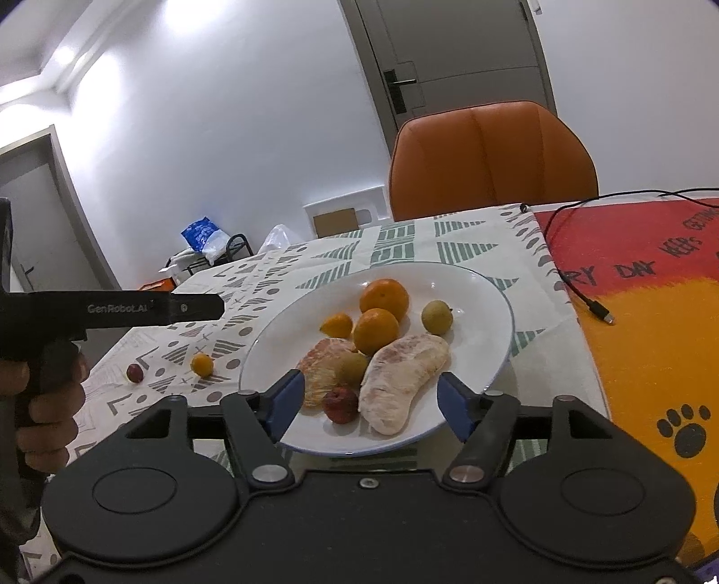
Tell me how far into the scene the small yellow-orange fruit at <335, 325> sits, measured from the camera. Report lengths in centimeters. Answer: 29.0 cm
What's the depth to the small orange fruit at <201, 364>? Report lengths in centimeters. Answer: 31.1 cm
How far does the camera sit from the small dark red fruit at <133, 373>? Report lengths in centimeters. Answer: 34.0 cm
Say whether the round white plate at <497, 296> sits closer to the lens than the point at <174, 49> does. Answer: Yes
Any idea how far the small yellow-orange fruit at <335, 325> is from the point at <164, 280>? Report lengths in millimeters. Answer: 2434 mm
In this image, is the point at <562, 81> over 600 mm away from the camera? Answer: Yes
